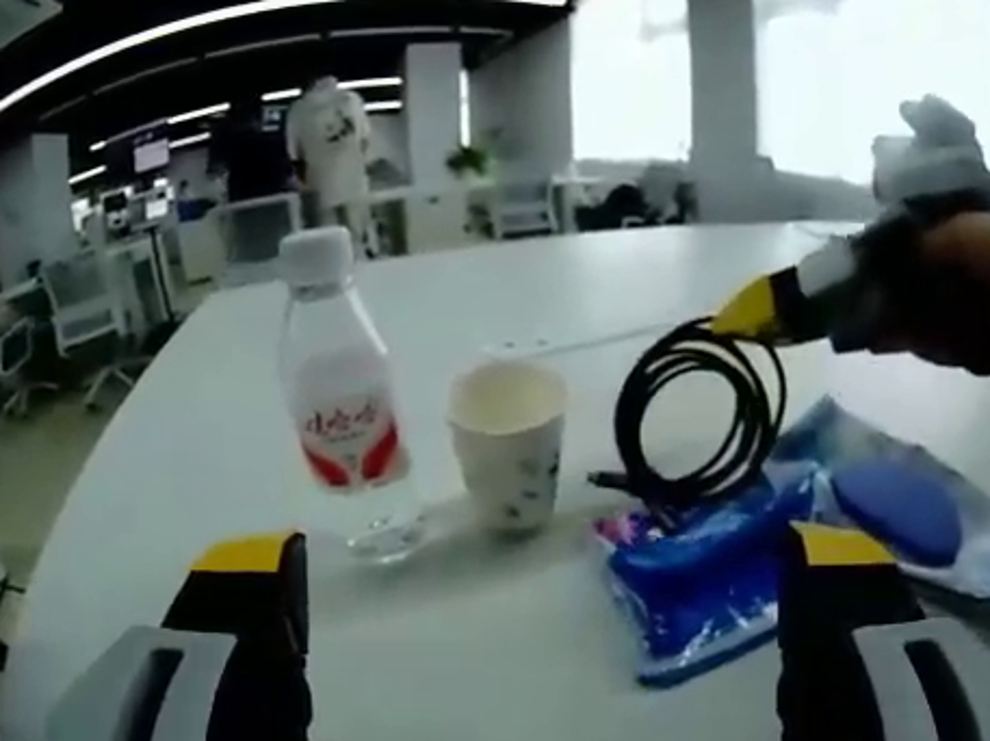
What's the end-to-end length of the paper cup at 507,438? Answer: 3.8 inches
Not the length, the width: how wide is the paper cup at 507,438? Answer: 2.1 inches
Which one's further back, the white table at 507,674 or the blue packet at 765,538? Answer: the blue packet
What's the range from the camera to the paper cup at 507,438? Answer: 8.3 inches
